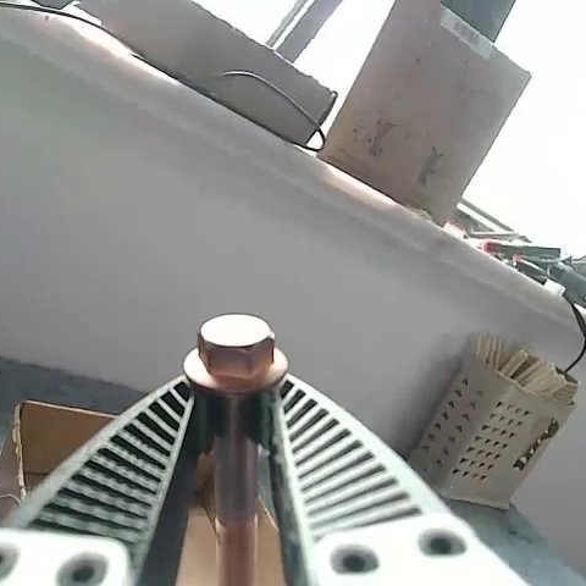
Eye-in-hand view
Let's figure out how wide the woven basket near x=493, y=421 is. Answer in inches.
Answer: 5 in.
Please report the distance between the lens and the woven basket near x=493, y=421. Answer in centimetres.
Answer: 62 cm.
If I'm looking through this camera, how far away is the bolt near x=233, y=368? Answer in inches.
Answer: 5 in.
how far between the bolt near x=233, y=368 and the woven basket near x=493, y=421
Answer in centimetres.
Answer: 58 cm.
